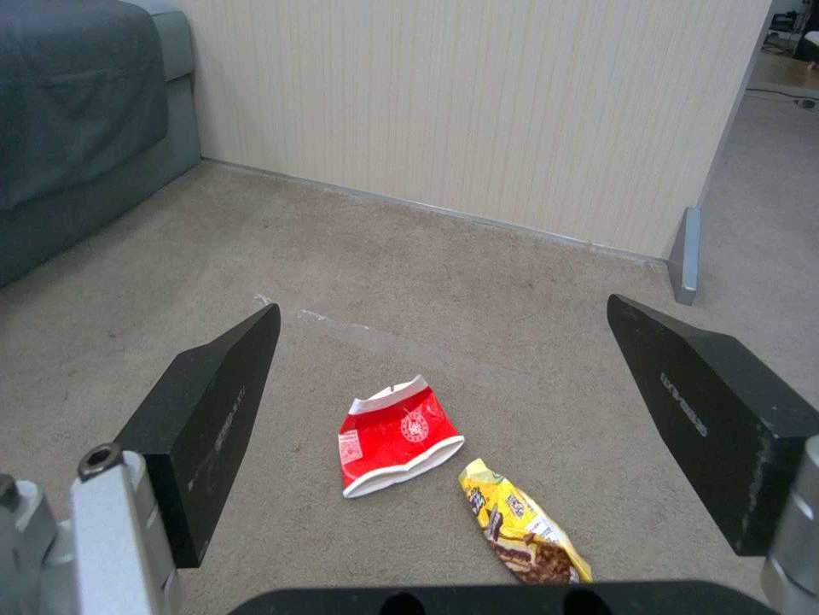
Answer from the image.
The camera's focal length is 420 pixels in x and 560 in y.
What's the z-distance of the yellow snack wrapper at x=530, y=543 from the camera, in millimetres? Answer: 482 millimetres
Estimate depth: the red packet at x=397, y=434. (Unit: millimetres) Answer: 568 millimetres
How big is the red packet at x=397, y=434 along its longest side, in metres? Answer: 0.153 metres
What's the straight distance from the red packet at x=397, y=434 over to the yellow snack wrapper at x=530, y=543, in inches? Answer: 7.7 inches
